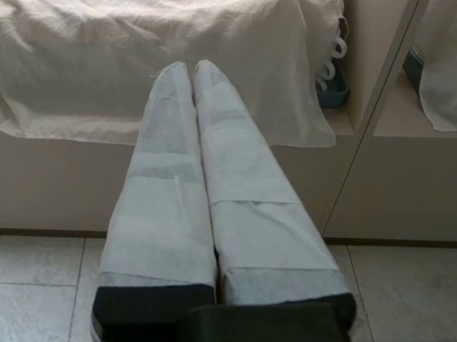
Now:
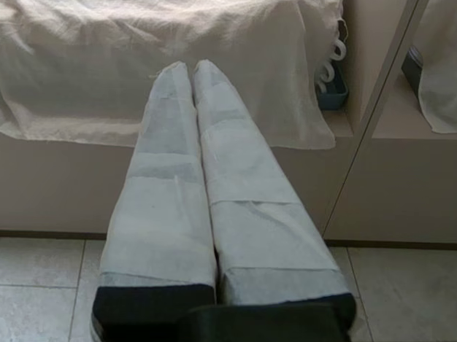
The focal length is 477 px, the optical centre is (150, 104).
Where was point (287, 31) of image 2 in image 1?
[287, 29]
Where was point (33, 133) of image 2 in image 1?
[32, 131]
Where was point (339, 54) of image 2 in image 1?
[340, 52]
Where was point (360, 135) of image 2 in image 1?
[361, 133]
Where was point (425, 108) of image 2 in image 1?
[426, 106]
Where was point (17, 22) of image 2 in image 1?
[16, 19]
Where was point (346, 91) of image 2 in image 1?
[347, 89]
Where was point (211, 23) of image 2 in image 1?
[211, 21]
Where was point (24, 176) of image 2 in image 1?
[24, 174]
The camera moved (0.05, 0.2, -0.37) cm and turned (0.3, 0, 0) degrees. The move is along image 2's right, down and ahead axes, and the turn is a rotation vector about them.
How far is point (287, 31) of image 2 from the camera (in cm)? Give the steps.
In image 1: (287, 29)
Lens distortion: small
Without the rotation = (287, 29) rotated by (-0.3, 0, 0) degrees = (287, 32)
Shift in y = 32 - 31 = 1 px, too small to triangulate
Estimated depth ≈ 86.0 cm
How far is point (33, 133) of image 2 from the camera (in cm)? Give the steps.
In image 1: (32, 131)
Lens distortion: small
Without the rotation = (32, 131) rotated by (-0.3, 0, 0) degrees = (32, 134)
Shift in x = 32 - 33 = -1 px, too small to triangulate
Estimated depth ≈ 93.6 cm
